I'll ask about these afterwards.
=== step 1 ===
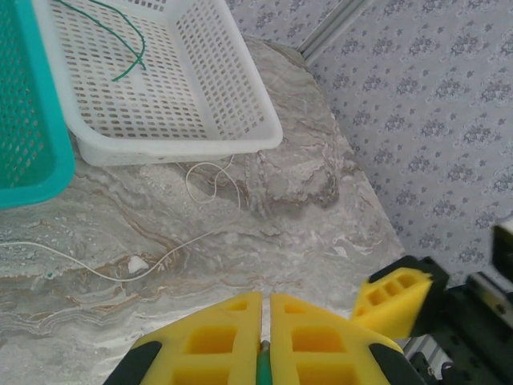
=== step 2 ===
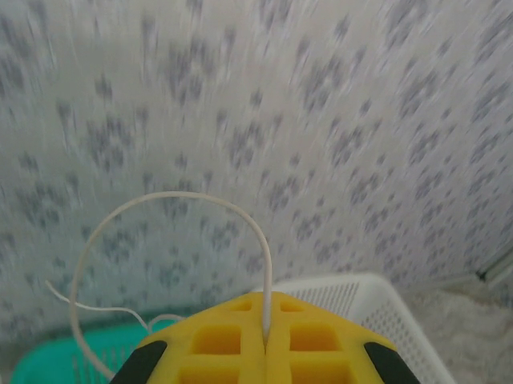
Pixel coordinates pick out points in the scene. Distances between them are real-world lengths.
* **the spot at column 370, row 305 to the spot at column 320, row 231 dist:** 0.217 m
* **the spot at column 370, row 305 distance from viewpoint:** 0.550 m
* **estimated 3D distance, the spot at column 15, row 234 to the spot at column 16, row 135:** 0.108 m
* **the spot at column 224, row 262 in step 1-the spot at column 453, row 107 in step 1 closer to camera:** the spot at column 224, row 262 in step 1
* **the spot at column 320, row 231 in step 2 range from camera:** 0.434 m
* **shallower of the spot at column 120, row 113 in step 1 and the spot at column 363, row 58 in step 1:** the spot at column 120, row 113 in step 1
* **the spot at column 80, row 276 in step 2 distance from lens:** 0.344 m
